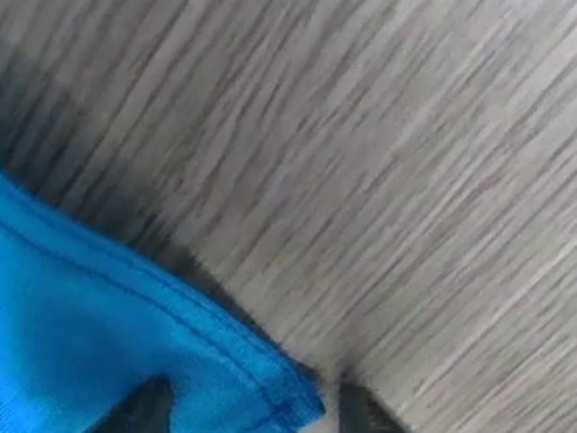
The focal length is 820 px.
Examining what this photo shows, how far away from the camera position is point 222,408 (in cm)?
14.5

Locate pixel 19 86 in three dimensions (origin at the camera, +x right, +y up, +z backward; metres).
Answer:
(-0.039, 0.018, -0.119)

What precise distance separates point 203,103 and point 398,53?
0.028m

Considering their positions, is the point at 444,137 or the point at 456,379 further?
the point at 456,379

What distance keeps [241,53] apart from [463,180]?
0.039 m

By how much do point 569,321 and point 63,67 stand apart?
92mm

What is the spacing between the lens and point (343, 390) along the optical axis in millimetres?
139

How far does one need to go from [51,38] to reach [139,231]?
3.2cm

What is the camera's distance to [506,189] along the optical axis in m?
0.127

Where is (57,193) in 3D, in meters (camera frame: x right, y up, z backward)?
(-0.036, 0.003, -0.127)

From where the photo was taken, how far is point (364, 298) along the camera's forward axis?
0.451 feet

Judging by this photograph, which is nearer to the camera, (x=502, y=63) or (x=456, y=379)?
(x=502, y=63)

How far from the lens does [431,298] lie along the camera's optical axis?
5.42 inches

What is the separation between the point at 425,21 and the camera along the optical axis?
0.377 ft

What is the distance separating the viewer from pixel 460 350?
14.3cm

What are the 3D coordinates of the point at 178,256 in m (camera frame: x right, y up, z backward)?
(-0.018, -0.007, -0.133)

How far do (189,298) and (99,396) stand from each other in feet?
0.092

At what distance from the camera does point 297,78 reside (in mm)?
118

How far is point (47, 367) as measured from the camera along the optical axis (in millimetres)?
139

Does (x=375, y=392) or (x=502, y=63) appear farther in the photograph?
(x=375, y=392)
